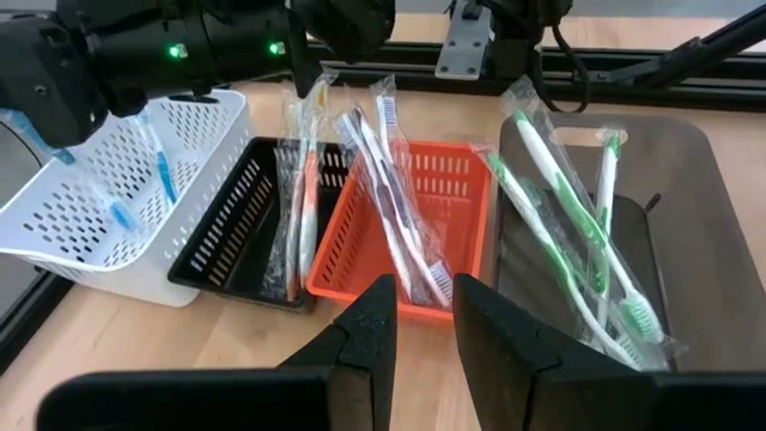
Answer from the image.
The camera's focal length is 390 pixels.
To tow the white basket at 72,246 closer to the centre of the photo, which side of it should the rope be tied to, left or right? right
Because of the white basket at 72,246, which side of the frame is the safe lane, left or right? right
